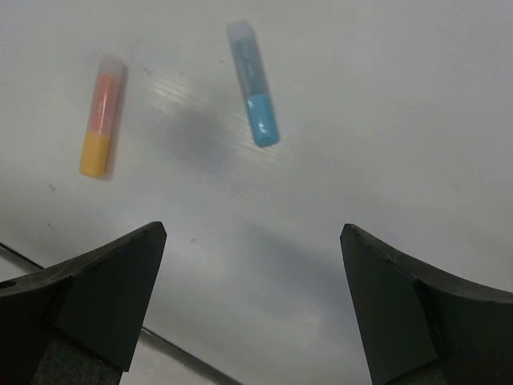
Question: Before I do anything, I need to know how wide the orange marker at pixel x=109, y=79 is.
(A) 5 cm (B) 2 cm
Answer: B

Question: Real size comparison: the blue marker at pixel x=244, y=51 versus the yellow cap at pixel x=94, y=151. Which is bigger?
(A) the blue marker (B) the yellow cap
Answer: A

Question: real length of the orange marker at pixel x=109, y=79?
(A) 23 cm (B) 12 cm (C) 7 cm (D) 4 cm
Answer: B

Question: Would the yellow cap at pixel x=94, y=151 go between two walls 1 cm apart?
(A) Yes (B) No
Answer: B

